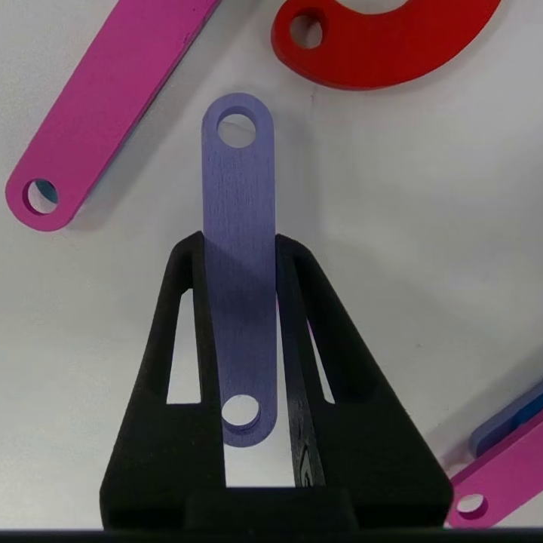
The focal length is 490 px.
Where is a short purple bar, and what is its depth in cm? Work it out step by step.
Location: (239, 226)
Opposite edges: (237, 93), (241, 446)
Size in pixels = sqrt((241 - 237)^2 + (446 - 93)^2) = 353 px
Physical size: about 8.7 cm
Distance from the camera = focal length * physical size / size in pixels = 490 * 8.7 / 353 = 12.1 cm
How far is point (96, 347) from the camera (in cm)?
15.2
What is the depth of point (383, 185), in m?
0.140
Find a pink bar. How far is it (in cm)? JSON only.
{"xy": [109, 105], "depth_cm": 12.6}
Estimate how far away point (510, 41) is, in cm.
13.1
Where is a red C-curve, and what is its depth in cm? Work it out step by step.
Location: (388, 45)
Opposite edges: (272, 45), (467, 45)
Size in pixels = 467 - 272 = 195 px
Physical size: about 5.0 cm
Distance from the camera = focal length * physical size / size in pixels = 490 * 5.0 / 195 = 12.6 cm
